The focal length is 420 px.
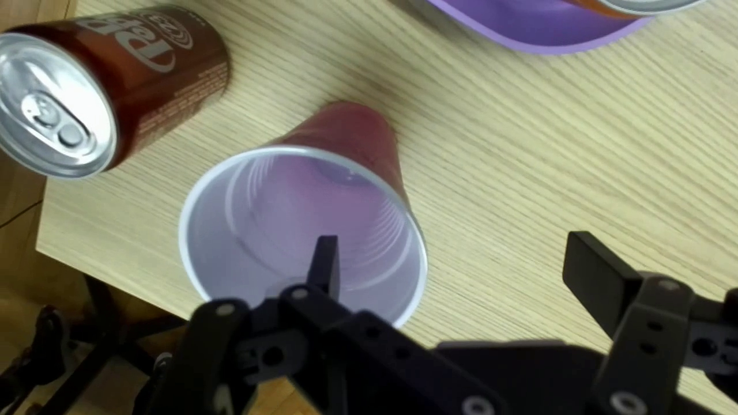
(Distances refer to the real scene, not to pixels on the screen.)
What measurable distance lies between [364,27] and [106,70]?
12.6 centimetres

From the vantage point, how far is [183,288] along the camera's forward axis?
1.083 ft

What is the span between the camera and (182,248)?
157 millimetres

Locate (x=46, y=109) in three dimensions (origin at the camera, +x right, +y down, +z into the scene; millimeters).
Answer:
(-118, -34, 152)

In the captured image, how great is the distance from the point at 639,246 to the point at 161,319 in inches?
53.09

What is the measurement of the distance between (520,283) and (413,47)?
174mm

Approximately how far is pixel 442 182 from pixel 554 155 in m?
0.066

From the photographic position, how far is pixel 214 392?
0.080m

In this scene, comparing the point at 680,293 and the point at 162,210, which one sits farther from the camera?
the point at 162,210

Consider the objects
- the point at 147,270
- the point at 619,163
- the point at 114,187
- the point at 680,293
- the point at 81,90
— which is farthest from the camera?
the point at 147,270

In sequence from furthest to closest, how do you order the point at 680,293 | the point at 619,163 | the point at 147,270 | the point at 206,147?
the point at 147,270 > the point at 206,147 > the point at 619,163 > the point at 680,293

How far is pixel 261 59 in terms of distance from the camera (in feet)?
0.783

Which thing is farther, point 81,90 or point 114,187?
point 114,187

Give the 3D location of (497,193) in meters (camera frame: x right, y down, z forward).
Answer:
(0.077, -0.006, 0.262)

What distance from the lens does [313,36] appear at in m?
0.229

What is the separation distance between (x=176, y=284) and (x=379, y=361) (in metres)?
0.295

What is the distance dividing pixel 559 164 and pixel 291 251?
0.534ft

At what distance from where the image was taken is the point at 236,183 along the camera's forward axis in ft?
0.571

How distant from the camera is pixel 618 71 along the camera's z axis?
0.726 feet

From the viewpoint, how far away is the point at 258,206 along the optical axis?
0.200m

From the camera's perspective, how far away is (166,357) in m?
1.372

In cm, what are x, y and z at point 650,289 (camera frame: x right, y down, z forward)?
(7.3, 2.3, 11.1)
